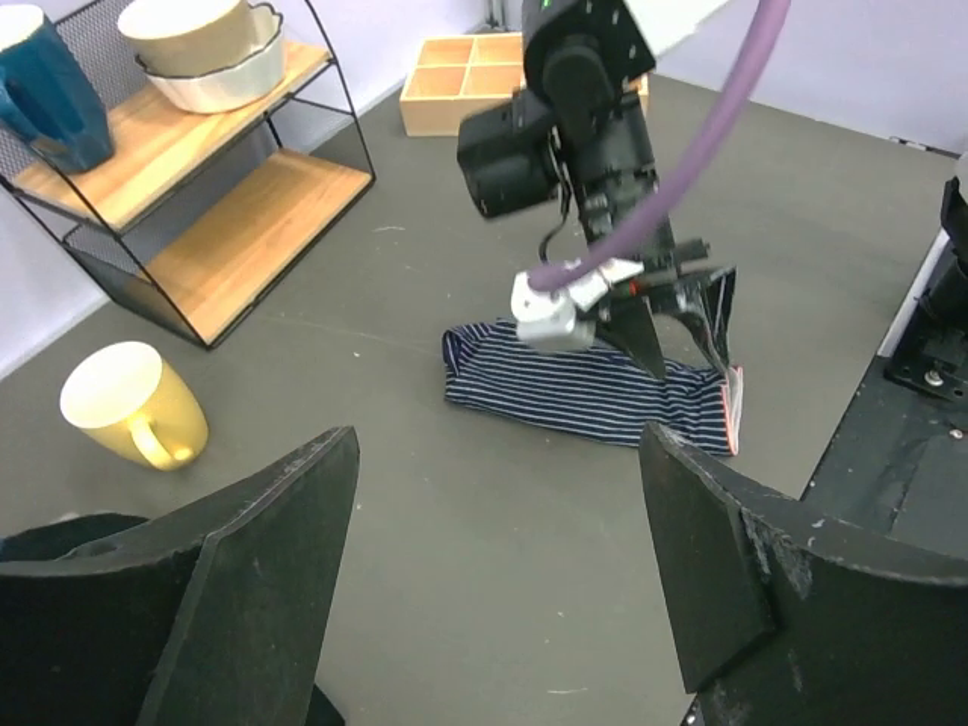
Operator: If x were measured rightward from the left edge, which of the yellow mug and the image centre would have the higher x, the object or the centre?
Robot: the centre
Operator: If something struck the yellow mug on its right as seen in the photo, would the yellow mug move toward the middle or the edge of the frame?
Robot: the edge
